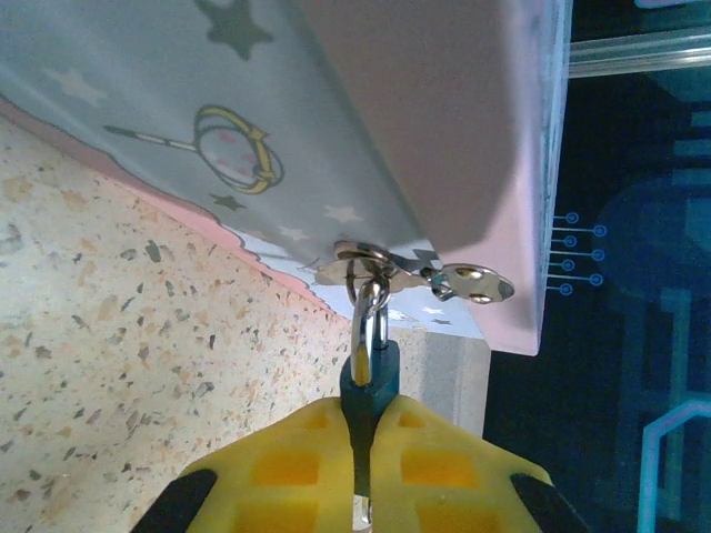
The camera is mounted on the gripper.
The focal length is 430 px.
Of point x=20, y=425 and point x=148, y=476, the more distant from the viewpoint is point x=148, y=476.
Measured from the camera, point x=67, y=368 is 7.8 centimeters away.
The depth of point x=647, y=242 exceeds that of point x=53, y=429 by 53.6 centimeters.
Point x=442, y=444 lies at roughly 7.1 centimeters from the camera.
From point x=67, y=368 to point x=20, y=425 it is 1.1 centimeters.
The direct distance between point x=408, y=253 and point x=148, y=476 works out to 7.7 centimeters.
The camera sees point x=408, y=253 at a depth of 7.8 centimeters.
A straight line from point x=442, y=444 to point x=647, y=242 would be 67.9 centimeters long.
